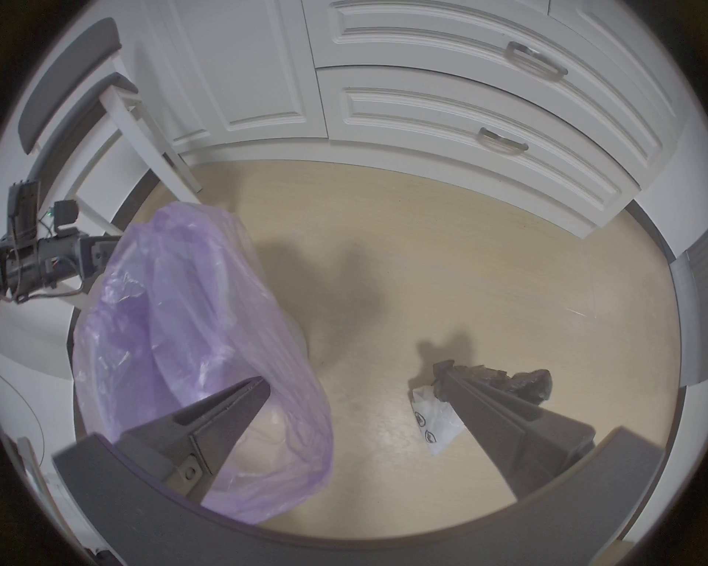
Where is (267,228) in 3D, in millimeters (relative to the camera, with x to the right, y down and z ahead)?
(-209, -134, 429)

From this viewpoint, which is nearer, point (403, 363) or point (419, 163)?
point (403, 363)

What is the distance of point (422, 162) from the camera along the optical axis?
410 millimetres

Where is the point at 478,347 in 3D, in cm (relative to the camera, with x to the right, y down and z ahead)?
(22.2, 11.3, 29.5)

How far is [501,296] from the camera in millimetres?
323

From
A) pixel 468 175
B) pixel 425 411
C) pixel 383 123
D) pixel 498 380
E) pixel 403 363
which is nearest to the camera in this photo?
pixel 498 380

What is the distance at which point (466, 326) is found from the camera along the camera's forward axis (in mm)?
311

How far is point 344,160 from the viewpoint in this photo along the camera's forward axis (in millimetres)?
482

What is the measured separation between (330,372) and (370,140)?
1.658 ft

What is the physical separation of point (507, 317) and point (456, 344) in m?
0.126

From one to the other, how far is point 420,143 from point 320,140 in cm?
26.1

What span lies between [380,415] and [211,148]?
977mm

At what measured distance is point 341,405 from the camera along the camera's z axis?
280 millimetres

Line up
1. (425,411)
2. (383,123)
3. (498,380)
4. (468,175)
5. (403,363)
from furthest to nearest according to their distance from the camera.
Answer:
1. (468,175)
2. (383,123)
3. (403,363)
4. (425,411)
5. (498,380)

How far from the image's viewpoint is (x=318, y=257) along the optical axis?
15.19 inches

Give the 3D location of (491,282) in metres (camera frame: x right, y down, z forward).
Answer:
(0.278, -0.002, 0.335)

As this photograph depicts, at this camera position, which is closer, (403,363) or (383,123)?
(403,363)

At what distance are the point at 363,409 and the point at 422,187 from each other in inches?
19.74

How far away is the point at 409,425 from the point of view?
0.849 feet

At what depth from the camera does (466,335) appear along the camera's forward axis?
30.5 centimetres

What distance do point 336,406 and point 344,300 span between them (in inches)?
7.26

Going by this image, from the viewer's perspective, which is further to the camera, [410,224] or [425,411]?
[410,224]

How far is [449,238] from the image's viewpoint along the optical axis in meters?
0.379
